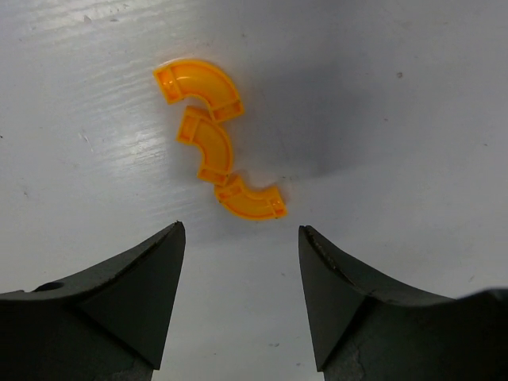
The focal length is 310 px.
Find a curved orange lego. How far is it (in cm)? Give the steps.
Pixel: (184, 78)
Edges: (156, 69), (242, 104)
Apparent size = √((242 - 156)² + (104 - 69)²) = 93 px
Actual size ≈ 4.1 cm
Distance from the camera = focal length · actual size / apparent size = 310 · 4.1 / 93 = 13.7 cm
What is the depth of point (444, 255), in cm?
21.8
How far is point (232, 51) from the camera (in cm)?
13.9
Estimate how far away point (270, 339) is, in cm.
25.6
